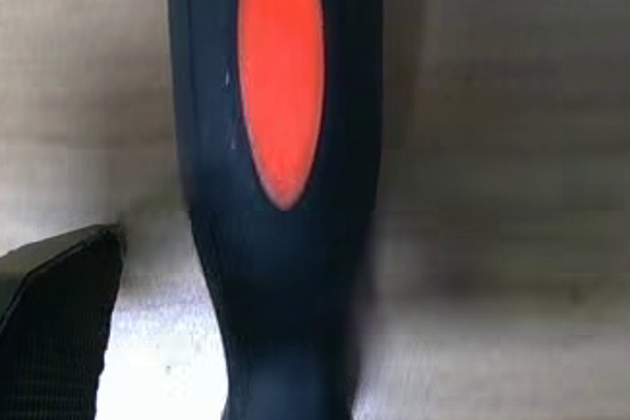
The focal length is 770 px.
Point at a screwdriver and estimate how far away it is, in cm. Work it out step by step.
Pixel: (271, 161)
Edge pixels: (186, 202), (374, 194)
Apparent size = √((374 - 186)² + (202 - 194)²) = 188 px
Real size ≈ 2.3 cm
Depth = focal length · real size / apparent size = 770 · 2.3 / 188 = 9.4 cm
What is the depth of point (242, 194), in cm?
8.7
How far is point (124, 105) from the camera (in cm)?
10.4
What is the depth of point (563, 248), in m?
0.11
